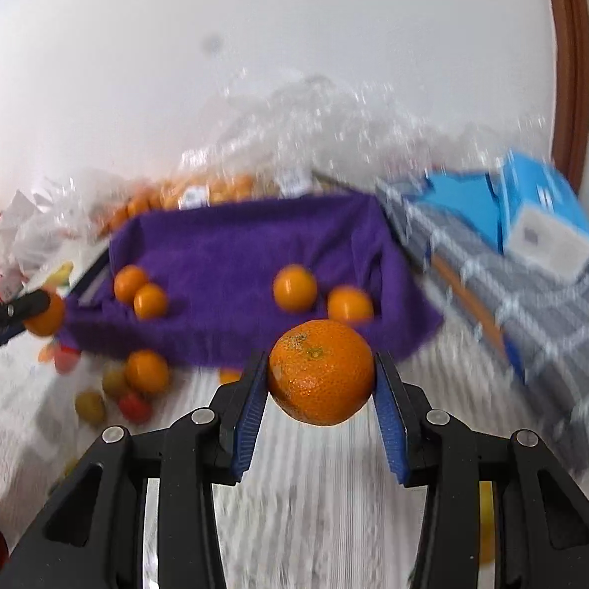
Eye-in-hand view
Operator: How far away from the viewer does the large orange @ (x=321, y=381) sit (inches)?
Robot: 3.8 in
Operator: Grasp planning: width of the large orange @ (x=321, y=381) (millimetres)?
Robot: 36 mm
